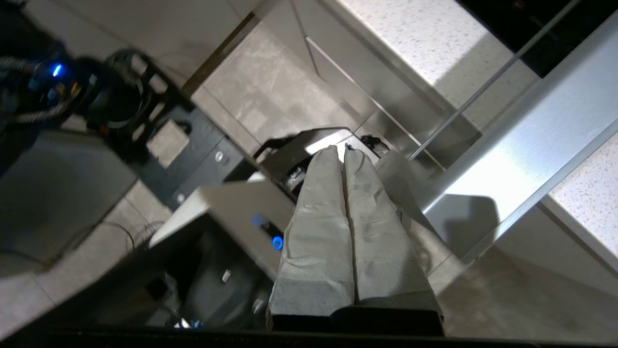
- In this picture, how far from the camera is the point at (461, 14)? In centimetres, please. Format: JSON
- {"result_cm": 38.1}
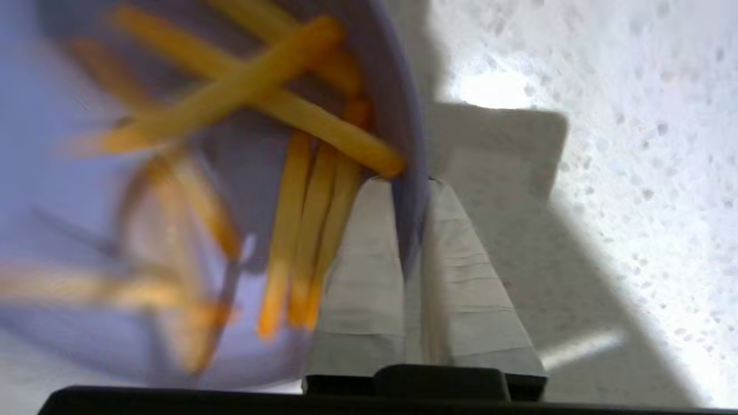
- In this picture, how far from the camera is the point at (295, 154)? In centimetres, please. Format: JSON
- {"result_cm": 13.7}
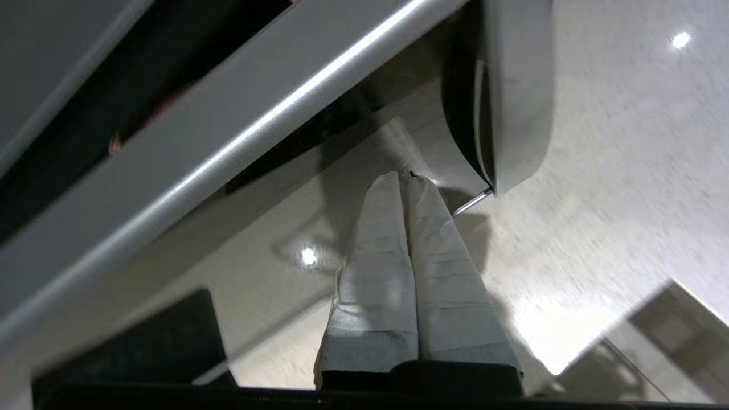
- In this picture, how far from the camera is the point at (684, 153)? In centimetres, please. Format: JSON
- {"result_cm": 28.8}
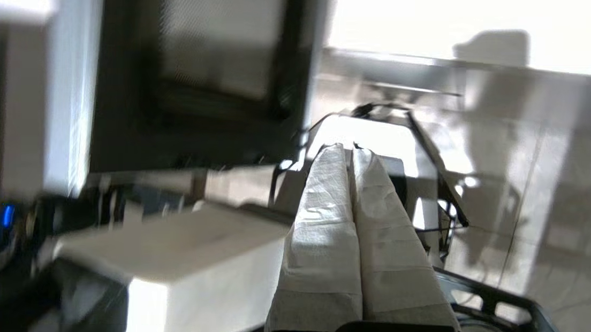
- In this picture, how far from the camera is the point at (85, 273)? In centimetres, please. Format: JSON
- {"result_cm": 30.6}
